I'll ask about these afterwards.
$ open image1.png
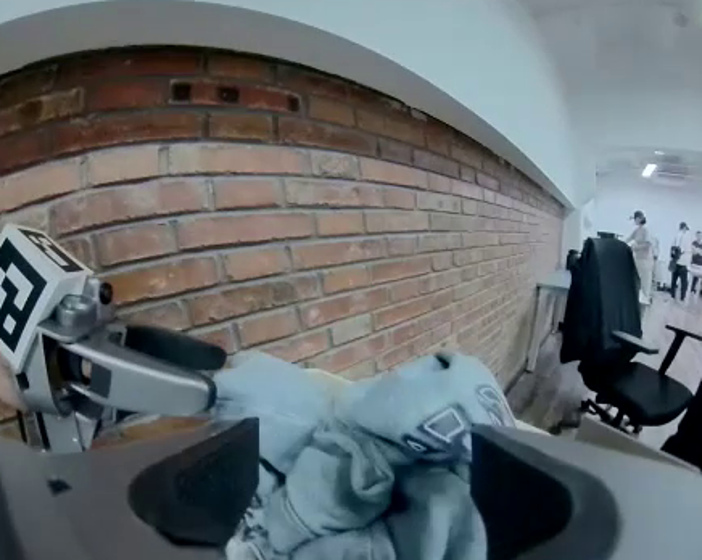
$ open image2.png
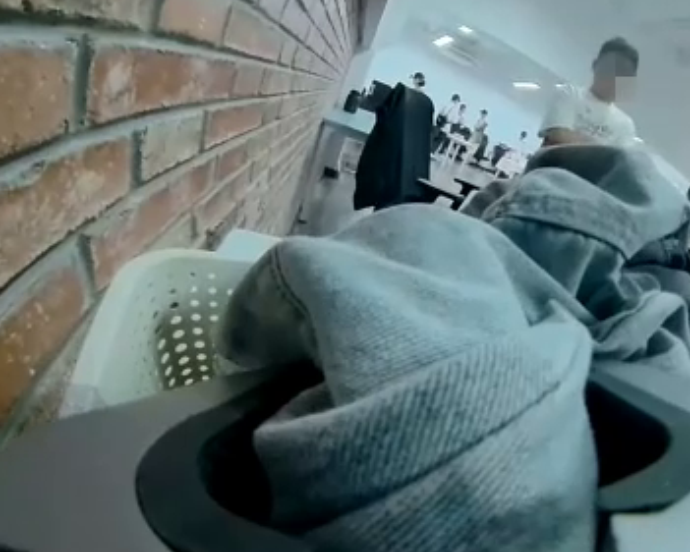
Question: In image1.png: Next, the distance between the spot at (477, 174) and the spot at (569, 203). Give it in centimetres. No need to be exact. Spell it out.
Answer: one hundred eighty-five centimetres

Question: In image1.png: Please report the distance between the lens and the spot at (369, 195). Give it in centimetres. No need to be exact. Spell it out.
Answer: fifty-three centimetres

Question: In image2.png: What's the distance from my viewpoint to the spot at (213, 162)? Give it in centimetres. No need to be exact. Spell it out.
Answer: thirty-seven centimetres

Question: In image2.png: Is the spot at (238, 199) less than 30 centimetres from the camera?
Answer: no

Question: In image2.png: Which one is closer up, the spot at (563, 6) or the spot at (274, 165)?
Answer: the spot at (274, 165)

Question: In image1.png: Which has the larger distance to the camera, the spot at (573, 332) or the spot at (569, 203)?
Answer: the spot at (569, 203)

